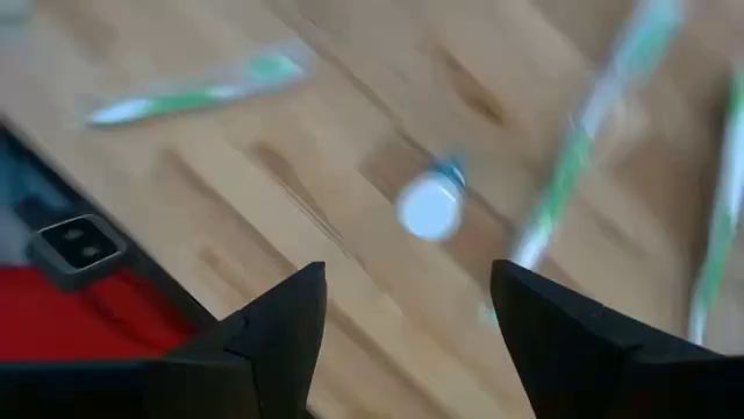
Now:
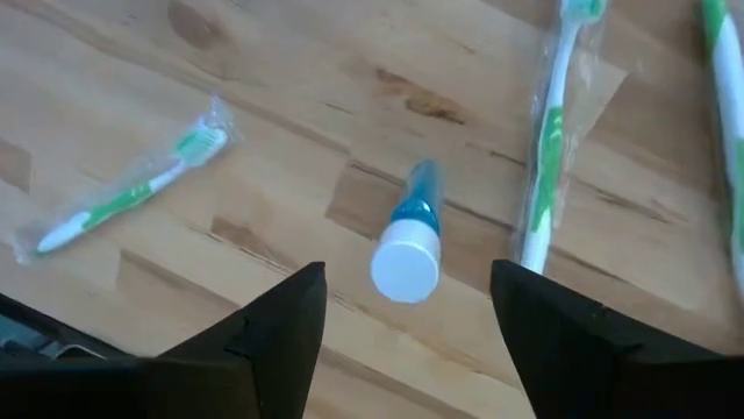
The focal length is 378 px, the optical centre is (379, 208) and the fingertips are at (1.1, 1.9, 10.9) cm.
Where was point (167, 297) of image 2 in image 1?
[194, 202]
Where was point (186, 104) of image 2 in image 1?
[272, 31]
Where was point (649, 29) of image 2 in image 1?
[683, 90]
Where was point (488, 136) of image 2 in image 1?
[519, 138]
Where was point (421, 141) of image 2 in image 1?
[460, 126]
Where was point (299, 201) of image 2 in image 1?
[338, 150]
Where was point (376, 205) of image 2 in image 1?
[404, 171]
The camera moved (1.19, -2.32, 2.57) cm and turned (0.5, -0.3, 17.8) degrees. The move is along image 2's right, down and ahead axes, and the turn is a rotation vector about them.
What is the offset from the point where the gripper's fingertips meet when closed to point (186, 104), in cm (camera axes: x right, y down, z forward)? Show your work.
In image 1: (272, 31)
Lens distortion: small
Without the rotation = (272, 31) rotated by (-0.5, 0.3, -17.8) degrees = (226, 76)
Disparity in x = 226 - 186 = 40 px
Pixels from centre = 226 - 379 = -153 px
Depth = (focal length * move right - pixels from centre * move ahead) / disparity = (378 * 1.19 - (-153) * 2.57) / 40 = (449.82 - (-393.21)) / 40 = 843.03 / 40 = 21.1 cm
Right of the camera ≈ -10.9 cm
Down from the camera ≈ -5.9 cm
From the fingertips = (right, down, depth) - fingertips = (-10.9, -5.9, 21.1) - (1.1, 1.9, 10.9) = (-12.0, -7.8, 10.2) cm
Is that point where the fingertips would close? no
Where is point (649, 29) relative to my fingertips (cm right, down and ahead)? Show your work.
In image 1: (683, 90)
Lens distortion: small, but there's too little parallax to triangulate reliably
Estimated depth ≈ 15.9 cm
Right of the camera ≈ 11.5 cm
Down from the camera ≈ -7.6 cm
From the fingertips = (right, down, depth) - fingertips = (11.5, -7.6, 15.9) - (1.1, 1.9, 10.9) = (10.4, -9.5, 5.0) cm
Is that point where the fingertips would close? no
